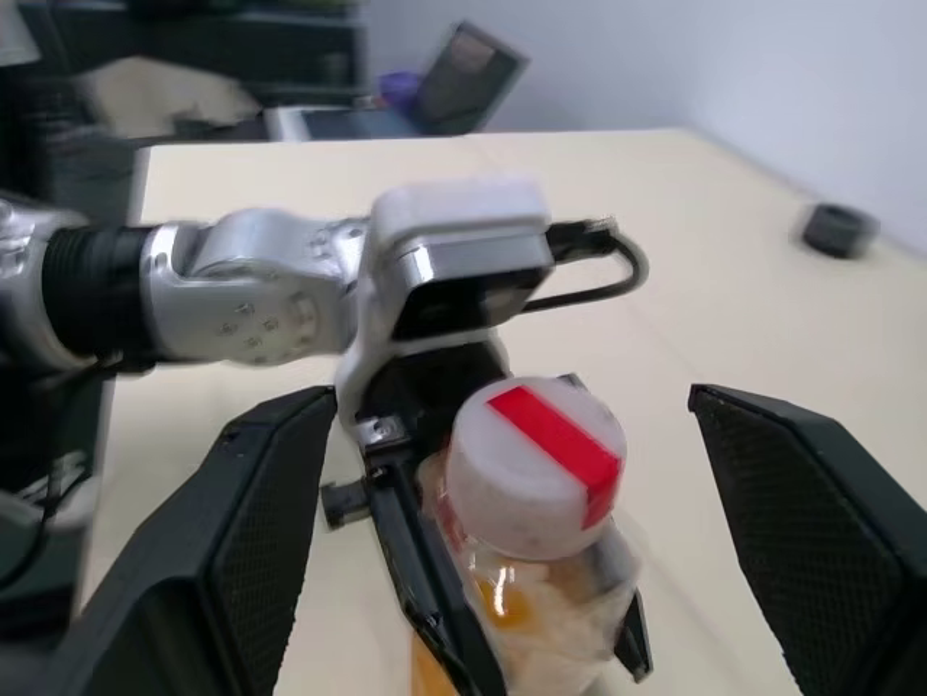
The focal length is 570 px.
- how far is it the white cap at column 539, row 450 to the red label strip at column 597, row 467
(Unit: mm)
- 13 millimeters
